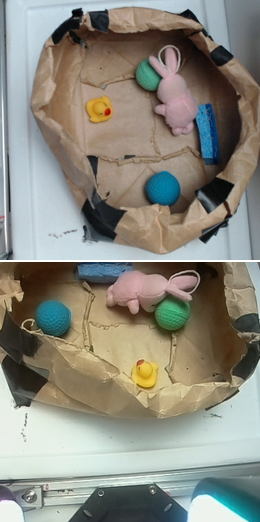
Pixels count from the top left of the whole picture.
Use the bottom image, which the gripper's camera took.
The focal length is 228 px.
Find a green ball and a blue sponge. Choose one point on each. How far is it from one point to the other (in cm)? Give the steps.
Green ball: at (172, 313), depth: about 25.1 cm
Blue sponge: at (104, 270), depth: about 26.9 cm
Offset across the image: about 9.9 cm
Depth offset = 26.9 - 25.1 = 1.8 cm
Total distance = sqrt(offset across the image^2 + depth offset^2) = sqrt(9.9^2 + 1.8^2) = 10.1 cm
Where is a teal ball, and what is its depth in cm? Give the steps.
Position in the image: (53, 318)
Edges: (35, 315), (70, 321)
Span in the image = sqrt((70 - 35)^2 + (321 - 315)^2) = 36 px
Physical span: about 4.1 cm
Depth = focal length * physical span / span in the image = 228 * 4.1 / 36 = 26.0 cm
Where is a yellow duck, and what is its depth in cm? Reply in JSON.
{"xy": [145, 373], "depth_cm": 26.7}
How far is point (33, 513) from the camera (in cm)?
27.6
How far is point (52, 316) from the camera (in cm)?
25.3
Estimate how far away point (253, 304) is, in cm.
18.2
